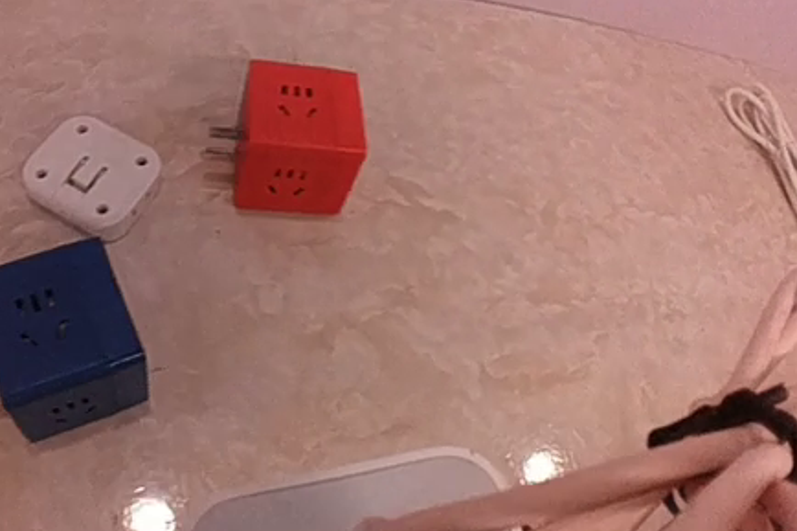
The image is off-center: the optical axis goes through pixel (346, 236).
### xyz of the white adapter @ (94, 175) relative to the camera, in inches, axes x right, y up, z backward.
(-5.1, 1.2, -12.4)

